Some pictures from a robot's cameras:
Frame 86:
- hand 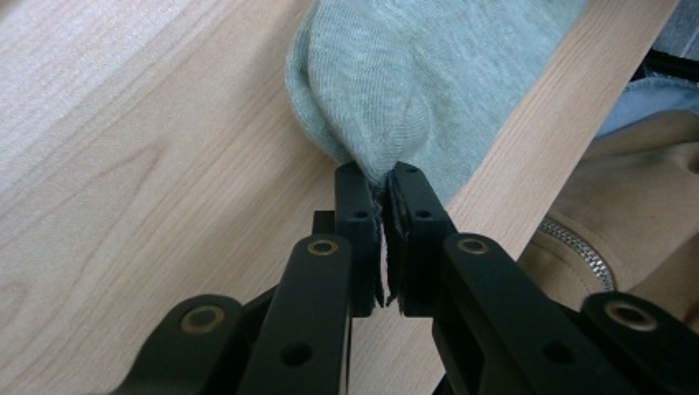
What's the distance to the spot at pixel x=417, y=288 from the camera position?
8.2 cm

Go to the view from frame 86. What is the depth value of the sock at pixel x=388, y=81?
10.3 cm

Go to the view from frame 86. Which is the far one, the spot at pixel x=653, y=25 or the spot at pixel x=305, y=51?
The spot at pixel x=653, y=25

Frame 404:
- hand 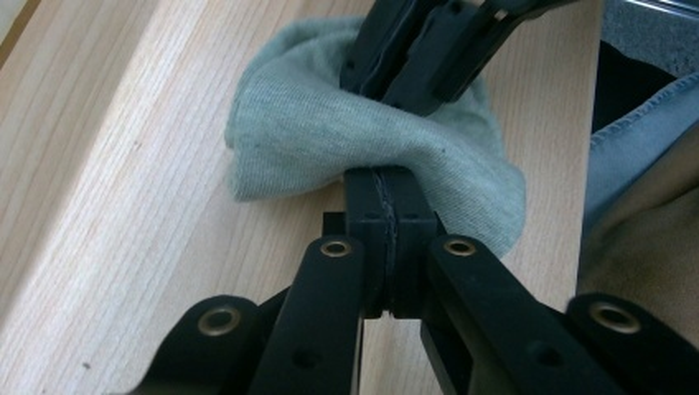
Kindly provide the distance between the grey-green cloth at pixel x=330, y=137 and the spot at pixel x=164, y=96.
8.9 cm

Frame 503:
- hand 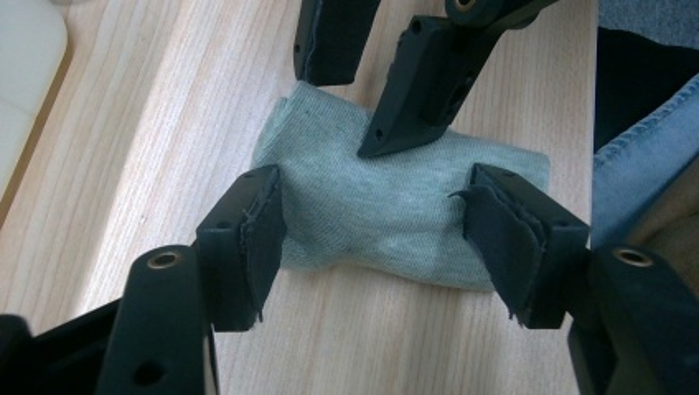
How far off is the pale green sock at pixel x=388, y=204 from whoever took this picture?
9.2 cm

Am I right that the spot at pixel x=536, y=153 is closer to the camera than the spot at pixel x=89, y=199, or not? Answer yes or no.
Yes

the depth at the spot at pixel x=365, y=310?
12.1 cm

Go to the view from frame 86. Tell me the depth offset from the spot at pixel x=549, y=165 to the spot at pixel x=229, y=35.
-4.2 cm

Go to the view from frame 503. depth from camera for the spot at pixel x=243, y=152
14.1 cm

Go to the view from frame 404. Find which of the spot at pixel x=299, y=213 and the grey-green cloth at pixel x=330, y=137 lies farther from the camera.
The spot at pixel x=299, y=213

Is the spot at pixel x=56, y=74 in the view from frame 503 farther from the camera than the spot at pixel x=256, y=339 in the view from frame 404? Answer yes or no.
Yes

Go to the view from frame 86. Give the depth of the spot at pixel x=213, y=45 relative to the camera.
10.7 cm

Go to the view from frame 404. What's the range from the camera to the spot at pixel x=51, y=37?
13.6 cm

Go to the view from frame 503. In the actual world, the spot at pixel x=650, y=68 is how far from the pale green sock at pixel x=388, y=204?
23.0 cm

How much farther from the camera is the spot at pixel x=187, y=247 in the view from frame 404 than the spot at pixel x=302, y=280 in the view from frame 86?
5.4 cm

